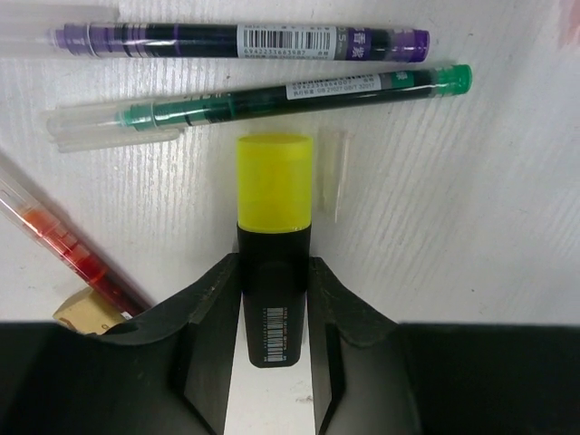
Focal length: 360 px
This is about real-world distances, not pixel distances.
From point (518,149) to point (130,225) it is 15.0 cm.
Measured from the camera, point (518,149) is 12.7 cm away.
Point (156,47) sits 10.6 cm from the camera.
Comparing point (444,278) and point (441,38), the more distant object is point (444,278).
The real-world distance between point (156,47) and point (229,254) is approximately 7.8 cm.
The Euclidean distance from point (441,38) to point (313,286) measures 9.0 cm.
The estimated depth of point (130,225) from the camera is 14.2 cm.
